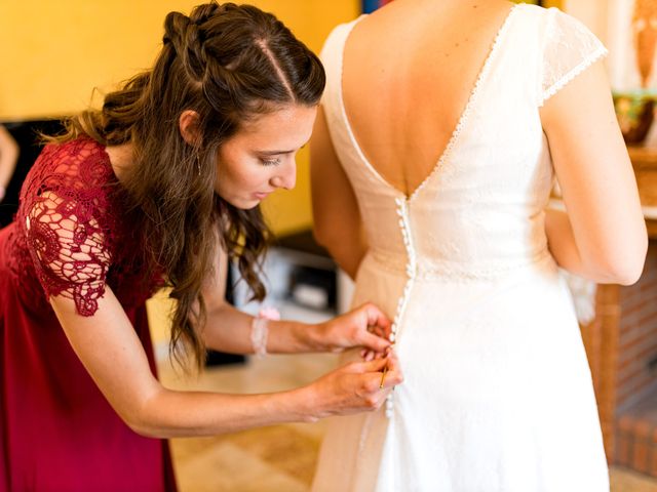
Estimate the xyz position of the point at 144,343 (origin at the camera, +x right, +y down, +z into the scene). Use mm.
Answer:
(-350, 186, 1345)

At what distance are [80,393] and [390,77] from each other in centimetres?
76

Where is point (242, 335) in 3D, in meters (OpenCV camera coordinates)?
(-0.17, 0.17, 1.37)

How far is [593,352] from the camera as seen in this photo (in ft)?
7.87

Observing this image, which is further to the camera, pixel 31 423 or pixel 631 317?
pixel 631 317

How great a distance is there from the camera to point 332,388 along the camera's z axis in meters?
1.04

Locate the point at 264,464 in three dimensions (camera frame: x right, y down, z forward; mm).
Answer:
(-233, 796, 2574)

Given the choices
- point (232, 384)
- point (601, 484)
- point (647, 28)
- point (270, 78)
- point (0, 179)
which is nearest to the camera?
point (270, 78)

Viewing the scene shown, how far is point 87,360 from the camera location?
3.41ft

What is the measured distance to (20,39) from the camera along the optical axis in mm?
2910

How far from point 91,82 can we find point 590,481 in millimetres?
2700

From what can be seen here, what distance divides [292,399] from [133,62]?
2.59 meters

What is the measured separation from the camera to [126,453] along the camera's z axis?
4.24 ft

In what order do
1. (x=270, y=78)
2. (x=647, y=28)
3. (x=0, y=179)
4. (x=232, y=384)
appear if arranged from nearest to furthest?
(x=270, y=78), (x=647, y=28), (x=0, y=179), (x=232, y=384)

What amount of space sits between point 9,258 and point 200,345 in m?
0.36

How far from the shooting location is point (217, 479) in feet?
8.21

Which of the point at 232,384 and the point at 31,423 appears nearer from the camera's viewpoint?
the point at 31,423

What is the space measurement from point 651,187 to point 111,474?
5.56 ft

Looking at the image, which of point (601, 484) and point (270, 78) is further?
point (601, 484)

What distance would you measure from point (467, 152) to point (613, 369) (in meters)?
1.67

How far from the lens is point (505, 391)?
1.10m

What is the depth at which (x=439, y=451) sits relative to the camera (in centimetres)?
115

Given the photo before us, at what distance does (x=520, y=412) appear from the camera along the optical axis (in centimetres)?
110
